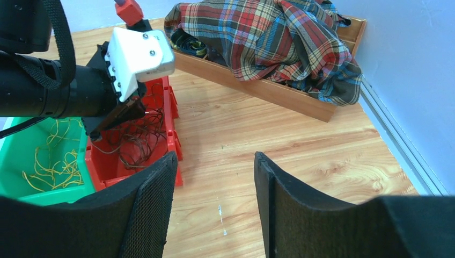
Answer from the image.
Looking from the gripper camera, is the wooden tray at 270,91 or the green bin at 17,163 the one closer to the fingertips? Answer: wooden tray
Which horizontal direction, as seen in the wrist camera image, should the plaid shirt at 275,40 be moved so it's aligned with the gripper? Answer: left
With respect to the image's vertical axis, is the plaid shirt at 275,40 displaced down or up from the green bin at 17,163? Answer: up
